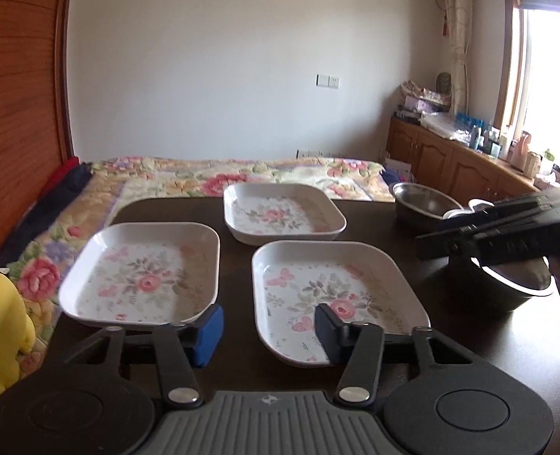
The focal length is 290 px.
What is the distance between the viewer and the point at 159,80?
170.5 centimetres

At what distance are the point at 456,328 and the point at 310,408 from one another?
0.27 meters

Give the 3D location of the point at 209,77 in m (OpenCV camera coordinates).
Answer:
(-0.485, -1.060, 1.777)

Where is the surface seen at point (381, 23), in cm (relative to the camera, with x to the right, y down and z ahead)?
(80.6, -160.4, 172.8)

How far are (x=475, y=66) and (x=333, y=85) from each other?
1158 millimetres

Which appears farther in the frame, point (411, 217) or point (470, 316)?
point (411, 217)

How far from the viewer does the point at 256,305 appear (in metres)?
0.23

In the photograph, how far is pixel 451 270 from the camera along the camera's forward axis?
1.032 ft

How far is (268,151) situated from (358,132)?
0.75 metres

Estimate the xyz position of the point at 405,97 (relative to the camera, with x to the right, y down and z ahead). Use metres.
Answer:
(1.019, -1.062, 2.003)

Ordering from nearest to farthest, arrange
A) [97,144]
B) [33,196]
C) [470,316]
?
[470,316] → [33,196] → [97,144]

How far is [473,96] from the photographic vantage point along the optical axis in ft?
5.37

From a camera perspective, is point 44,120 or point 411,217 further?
point 44,120

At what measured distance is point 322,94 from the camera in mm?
1995

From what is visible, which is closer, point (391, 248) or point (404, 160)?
point (391, 248)

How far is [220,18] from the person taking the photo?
1559mm

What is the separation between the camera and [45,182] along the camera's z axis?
79.2 cm

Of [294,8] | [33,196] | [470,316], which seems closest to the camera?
[470,316]

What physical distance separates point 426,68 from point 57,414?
2.72m

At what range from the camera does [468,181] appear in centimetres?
142.8

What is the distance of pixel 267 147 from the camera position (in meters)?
2.14

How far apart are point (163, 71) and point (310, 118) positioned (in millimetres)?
1143

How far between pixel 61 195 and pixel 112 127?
130.6 cm
